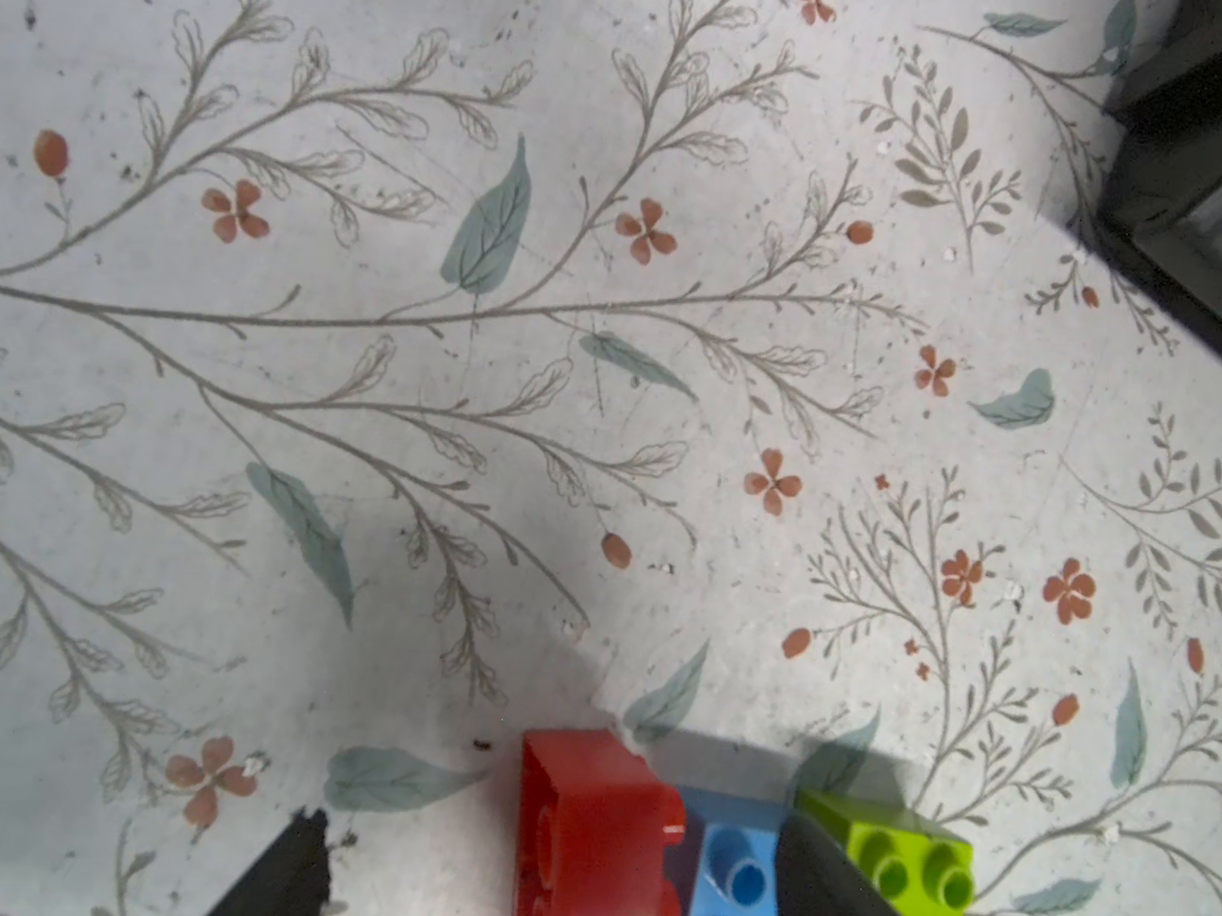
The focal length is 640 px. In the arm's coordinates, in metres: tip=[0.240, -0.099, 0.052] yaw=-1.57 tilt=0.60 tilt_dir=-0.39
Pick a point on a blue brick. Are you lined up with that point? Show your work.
Blue brick: at (730, 915)
Spot straight below the gripper: (518, 797)
Gap right in the image ~ 0.042 m
Gap up in the image ~ -0.025 m
Image right, in the arm's axes = (cos(yaw), sin(yaw)) = (cos(-1.57), sin(-1.57)) = (0.001, -1.000)
Image up, in the arm's axes = (-sin(yaw), cos(yaw)) = (1.000, 0.001)
Move = gap right * image right + gap up * image up = 0.042 * (0.001, -1.000) + (-0.025) * (1.000, 0.001) = (-0.025, -0.042) m
Target = tip + move = (0.240, -0.099) + (-0.025, -0.042) = (0.215, -0.141) m
Length of the move = sqrt((-0.025)**2 + (-0.042)**2) = 0.049 m
Lined up (within 0.02 m)? 0.049 >= 0.02, so no
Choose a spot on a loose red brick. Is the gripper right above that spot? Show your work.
Loose red brick: at (593, 907)
Spot straight below the gripper: (518, 797)
Gap right in the image ~ 0.010 m
Gap up in the image ~ -0.013 m
Image right, in the arm's axes = (cos(yaw), sin(yaw)) = (cos(-1.57), sin(-1.57)) = (0.001, -1.000)
Image up, in the arm's axes = (-sin(yaw), cos(yaw)) = (1.000, 0.001)
Move = gap right * image right + gap up * image up = 0.010 * (0.001, -1.000) + (-0.013) * (1.000, 0.001) = (-0.013, -0.010) m
Target = tip + move = (0.240, -0.099) + (-0.013, -0.010) = (0.227, -0.109) m
Length of the move = sqrt((-0.013)**2 + (-0.010)**2) = 0.016 m
Lined up (within 0.02 m)? 0.016 < 0.02, so yes
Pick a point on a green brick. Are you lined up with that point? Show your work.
Green brick: at (915, 867)
Spot straight below the gripper: (518, 797)
Gap right in the image ~ 0.085 m
Gap up in the image ~ -0.021 m
Image right, in the arm's axes = (cos(yaw), sin(yaw)) = (cos(-1.57), sin(-1.57)) = (0.001, -1.000)
Image up, in the arm's axes = (-sin(yaw), cos(yaw)) = (1.000, 0.001)
Move = gap right * image right + gap up * image up = 0.085 * (0.001, -1.000) + (-0.021) * (1.000, 0.001) = (-0.021, -0.085) m
Target = tip + move = (0.240, -0.099) + (-0.021, -0.085) = (0.219, -0.184) m
Length of the move = sqrt((-0.021)**2 + (-0.085)**2) = 0.088 m
Lined up (within 0.02 m)? 0.088 >= 0.02, so no
